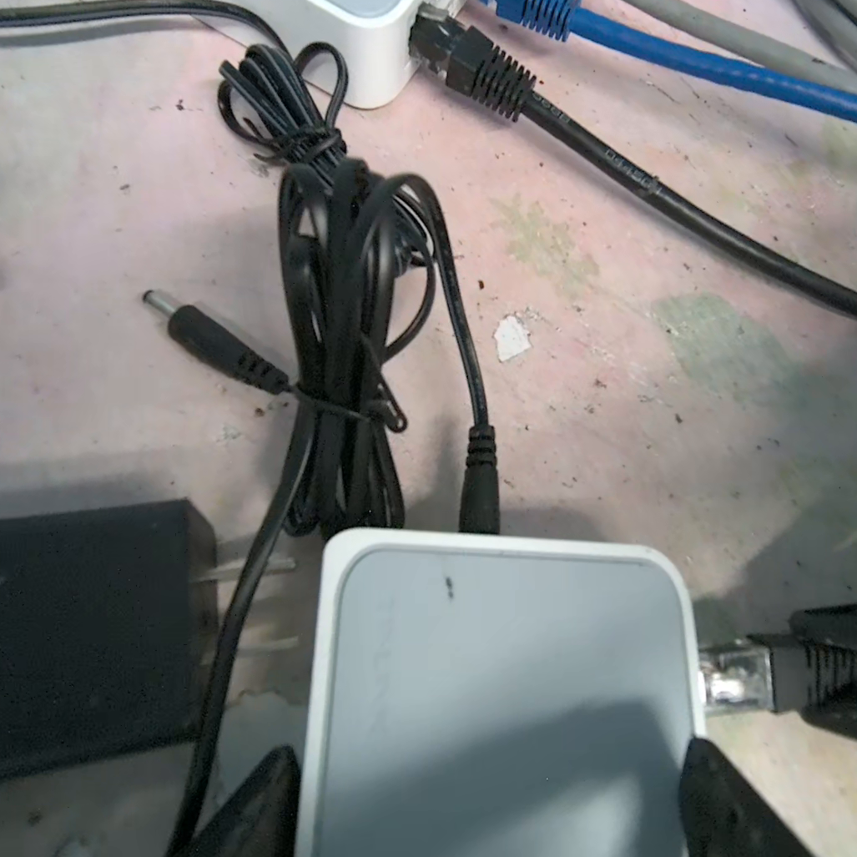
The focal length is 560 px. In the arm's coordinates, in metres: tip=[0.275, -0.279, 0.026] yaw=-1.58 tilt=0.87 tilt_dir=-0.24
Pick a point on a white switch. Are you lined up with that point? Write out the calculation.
White switch: pixel (505, 677)
Where the gripper would land if lowered straight down: (481, 768)
Gap right in the picture: about 0.003 m
Gap up in the picture: about 0.014 m
Picture right, in the arm's axes = (cos(yaw), sin(yaw)) = (cos(-1.58), sin(-1.58)) = (-0.009, -1.000)
Picture up, in the arm's axes = (-sin(yaw), cos(yaw)) = (1.000, -0.009)
Move = gap right * picture right + gap up * picture up = 0.003 * (-0.009, -1.000) + 0.014 * (1.000, -0.009) = (0.014, -0.003) m
Target = tip + move = (0.275, -0.279) + (0.014, -0.003) = (0.289, -0.282) m
Length of the move = sqrt(0.014^2 + (-0.003)^2) = 0.014 m
Lined up (within 0.02 m)? 0.014 < 0.02, so yes
